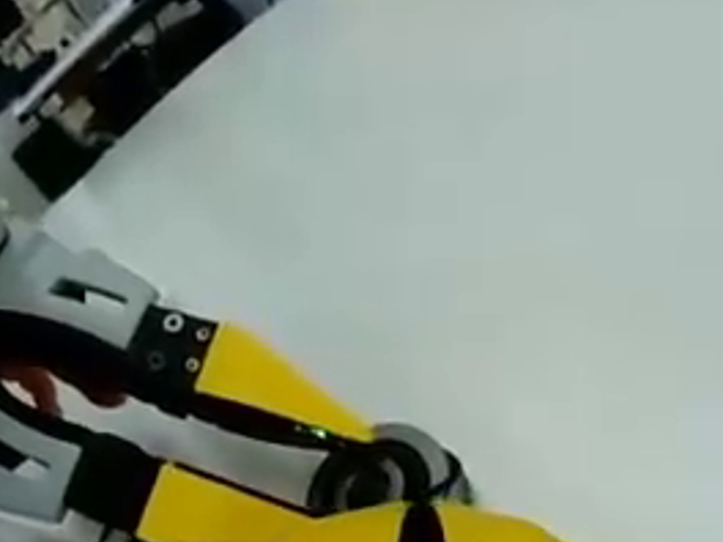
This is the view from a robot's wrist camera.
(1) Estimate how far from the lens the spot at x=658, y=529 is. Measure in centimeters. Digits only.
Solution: 11.1
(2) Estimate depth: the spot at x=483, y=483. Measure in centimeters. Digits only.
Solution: 14.3
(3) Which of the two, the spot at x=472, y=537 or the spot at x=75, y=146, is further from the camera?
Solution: spot at x=75, y=146
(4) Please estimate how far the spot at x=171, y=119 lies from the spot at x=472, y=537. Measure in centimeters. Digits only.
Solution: 51.9
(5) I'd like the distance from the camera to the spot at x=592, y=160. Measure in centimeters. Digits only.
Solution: 20.2
